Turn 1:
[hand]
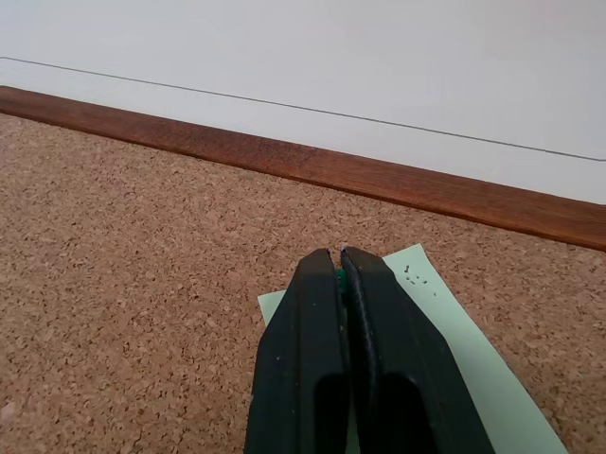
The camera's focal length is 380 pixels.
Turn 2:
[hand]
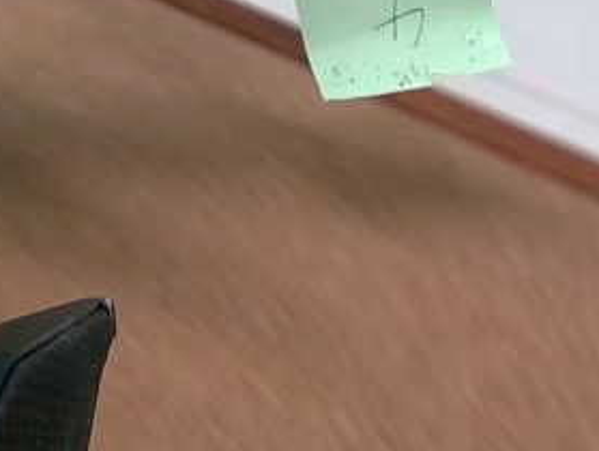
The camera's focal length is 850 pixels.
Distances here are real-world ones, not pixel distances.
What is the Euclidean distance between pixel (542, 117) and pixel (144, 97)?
It's about 0.154m.
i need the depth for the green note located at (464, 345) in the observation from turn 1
About 0.093m.
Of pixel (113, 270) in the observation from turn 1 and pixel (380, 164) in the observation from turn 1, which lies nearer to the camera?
Going with pixel (113, 270) in the observation from turn 1.
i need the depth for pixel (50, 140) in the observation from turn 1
Close to 0.169m.
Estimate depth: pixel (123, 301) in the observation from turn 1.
0.110m.
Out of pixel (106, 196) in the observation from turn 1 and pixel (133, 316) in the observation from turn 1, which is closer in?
Pixel (133, 316) in the observation from turn 1.
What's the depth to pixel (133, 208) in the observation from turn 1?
Somewhere near 0.135m.
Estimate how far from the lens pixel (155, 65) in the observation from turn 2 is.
The depth is 0.314m.
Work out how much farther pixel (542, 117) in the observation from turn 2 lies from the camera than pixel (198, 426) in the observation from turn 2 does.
I'd say 0.127m.
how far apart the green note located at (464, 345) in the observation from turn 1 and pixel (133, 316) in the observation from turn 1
About 0.090m apart.
